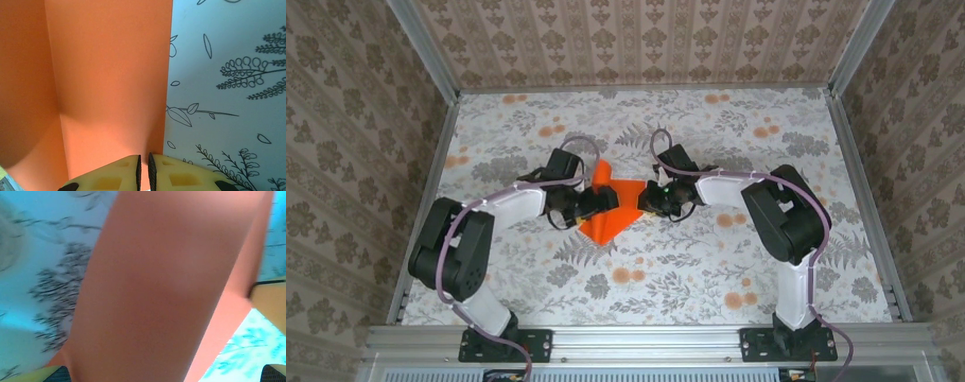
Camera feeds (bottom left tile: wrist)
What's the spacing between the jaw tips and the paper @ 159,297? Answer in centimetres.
3.7 centimetres.
